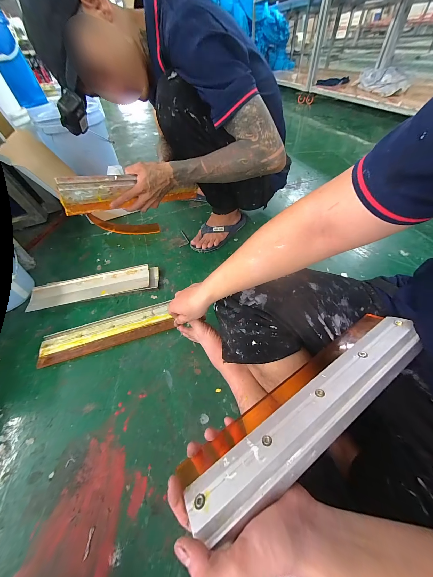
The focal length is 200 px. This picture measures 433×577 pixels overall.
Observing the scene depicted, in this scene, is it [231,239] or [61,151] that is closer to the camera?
[231,239]

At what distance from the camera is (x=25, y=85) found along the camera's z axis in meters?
1.064

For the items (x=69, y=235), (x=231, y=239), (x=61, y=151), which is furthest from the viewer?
(x=61, y=151)

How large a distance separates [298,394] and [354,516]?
0.114 m

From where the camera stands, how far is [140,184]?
0.523 metres

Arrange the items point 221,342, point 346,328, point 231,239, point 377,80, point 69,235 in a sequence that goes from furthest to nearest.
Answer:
point 377,80 > point 69,235 > point 231,239 > point 221,342 > point 346,328

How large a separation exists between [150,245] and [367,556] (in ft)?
2.895

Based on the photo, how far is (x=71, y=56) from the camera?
0.400m

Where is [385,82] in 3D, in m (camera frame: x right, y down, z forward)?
(1.425, -1.739, 1.673)

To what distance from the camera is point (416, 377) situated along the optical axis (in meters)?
0.320

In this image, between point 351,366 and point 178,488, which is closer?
point 178,488

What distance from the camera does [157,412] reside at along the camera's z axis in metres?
0.485

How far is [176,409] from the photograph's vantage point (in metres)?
0.485

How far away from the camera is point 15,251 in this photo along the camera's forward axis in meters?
0.742

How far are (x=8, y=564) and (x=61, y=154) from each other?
1.518 m

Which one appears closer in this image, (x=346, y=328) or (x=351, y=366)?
(x=351, y=366)

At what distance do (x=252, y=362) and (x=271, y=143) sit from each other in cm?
47.6

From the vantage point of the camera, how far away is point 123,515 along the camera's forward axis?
389 mm

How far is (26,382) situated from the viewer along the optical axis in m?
0.556

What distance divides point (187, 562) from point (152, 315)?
1.618 ft

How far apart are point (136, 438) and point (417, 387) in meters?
0.531

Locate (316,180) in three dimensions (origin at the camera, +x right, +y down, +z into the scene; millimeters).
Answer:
(536, -581, 1081)

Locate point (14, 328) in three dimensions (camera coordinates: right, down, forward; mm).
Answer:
(-662, 128, 667)
